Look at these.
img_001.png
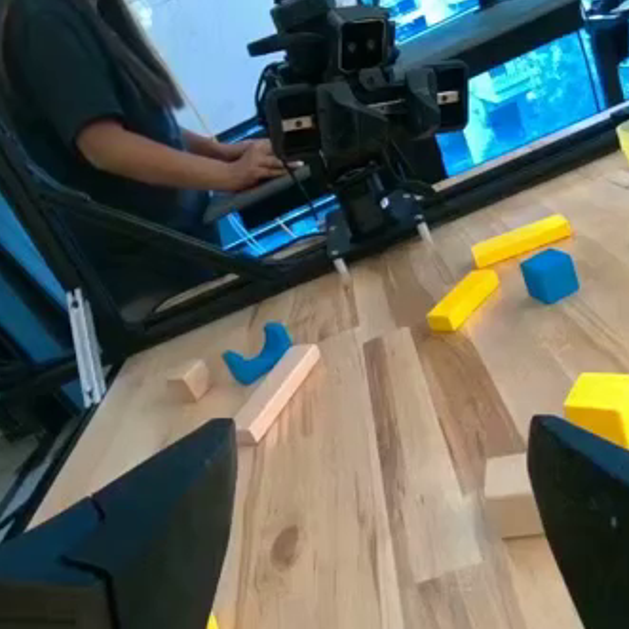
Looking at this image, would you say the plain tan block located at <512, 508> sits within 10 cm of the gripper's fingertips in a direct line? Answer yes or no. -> No
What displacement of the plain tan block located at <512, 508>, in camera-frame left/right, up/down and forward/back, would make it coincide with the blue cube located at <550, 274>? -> Right 8.2 cm, up 13.0 cm, forward 18.0 cm
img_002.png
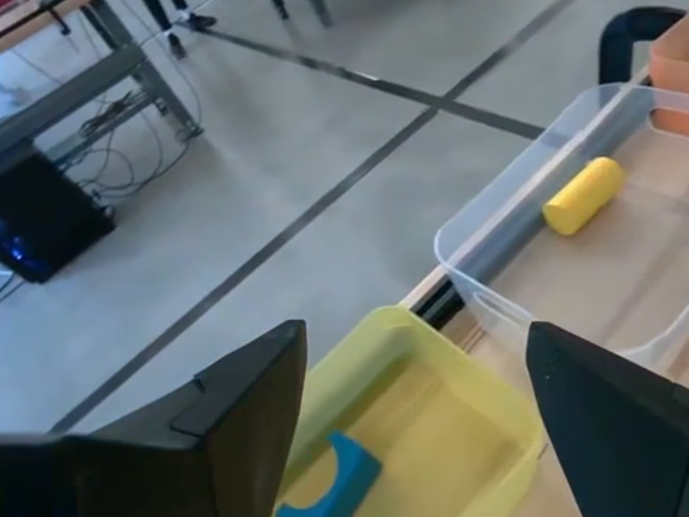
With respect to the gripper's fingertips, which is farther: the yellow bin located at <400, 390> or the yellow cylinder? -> The yellow cylinder
